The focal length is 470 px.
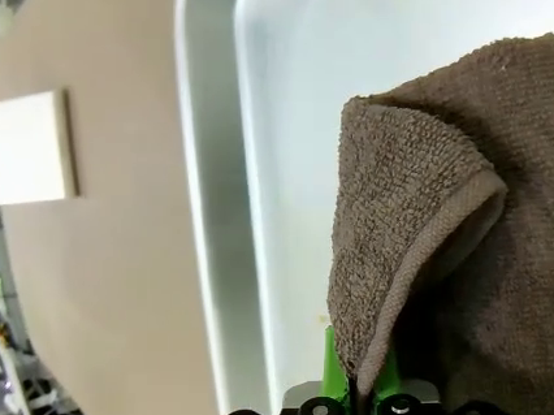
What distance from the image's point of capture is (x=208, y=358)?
0.294 meters

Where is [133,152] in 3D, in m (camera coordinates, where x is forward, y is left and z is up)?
(0.322, 0.101, 0.039)

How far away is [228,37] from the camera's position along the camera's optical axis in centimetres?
21.8

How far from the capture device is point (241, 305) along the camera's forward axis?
0.236 meters

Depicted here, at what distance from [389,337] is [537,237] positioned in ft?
0.163

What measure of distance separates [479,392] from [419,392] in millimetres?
38

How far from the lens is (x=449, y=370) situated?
13.5cm

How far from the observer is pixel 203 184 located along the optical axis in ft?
0.732

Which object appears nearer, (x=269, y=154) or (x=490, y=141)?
(x=490, y=141)

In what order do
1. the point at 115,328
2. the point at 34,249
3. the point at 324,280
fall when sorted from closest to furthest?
the point at 324,280, the point at 115,328, the point at 34,249

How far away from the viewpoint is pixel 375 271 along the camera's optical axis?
0.397ft

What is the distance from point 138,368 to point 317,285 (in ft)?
0.848

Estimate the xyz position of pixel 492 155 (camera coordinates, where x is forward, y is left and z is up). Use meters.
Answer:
(0.122, -0.060, 0.015)

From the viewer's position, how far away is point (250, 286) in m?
0.237

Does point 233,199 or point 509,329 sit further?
point 233,199

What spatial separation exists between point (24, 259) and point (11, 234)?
87mm

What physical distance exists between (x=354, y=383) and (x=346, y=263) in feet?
0.107

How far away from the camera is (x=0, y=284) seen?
1.855 meters

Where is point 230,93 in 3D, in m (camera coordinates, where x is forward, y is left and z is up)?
(0.222, 0.022, 0.055)

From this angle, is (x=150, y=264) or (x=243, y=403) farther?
(x=150, y=264)

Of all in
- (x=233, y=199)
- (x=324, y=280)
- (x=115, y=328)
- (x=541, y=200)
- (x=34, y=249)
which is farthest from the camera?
(x=34, y=249)

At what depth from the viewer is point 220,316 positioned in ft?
0.765

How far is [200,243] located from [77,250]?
0.942ft
